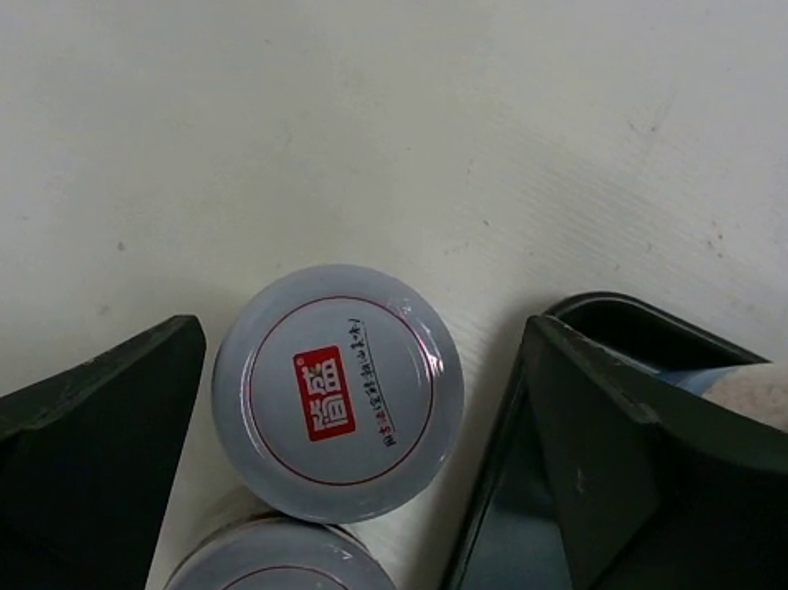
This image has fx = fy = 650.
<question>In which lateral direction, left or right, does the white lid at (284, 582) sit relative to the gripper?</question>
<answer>Left.</answer>
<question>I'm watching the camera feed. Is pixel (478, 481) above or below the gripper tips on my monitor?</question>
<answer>Below.</answer>
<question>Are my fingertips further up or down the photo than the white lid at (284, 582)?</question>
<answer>Up.</answer>
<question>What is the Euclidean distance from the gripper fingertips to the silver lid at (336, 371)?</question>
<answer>12 millimetres.</answer>
